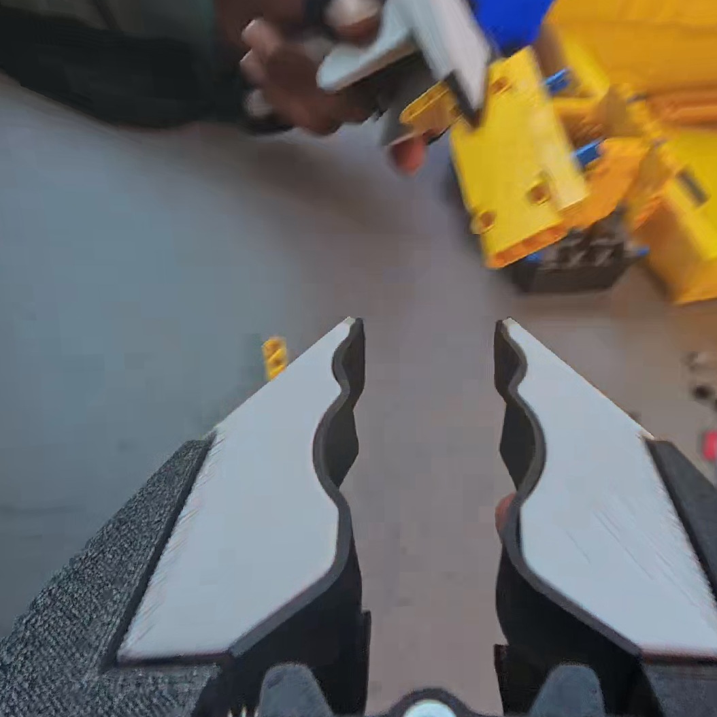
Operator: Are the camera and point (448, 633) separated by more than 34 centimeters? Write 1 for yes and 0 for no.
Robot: 0
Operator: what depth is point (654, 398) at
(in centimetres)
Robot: 26.0 centimeters
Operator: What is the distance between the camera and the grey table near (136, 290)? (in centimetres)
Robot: 26.0 centimeters
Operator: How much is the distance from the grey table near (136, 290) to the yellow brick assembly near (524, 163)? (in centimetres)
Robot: 18.1 centimeters
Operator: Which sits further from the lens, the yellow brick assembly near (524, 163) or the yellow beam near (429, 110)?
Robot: the yellow beam
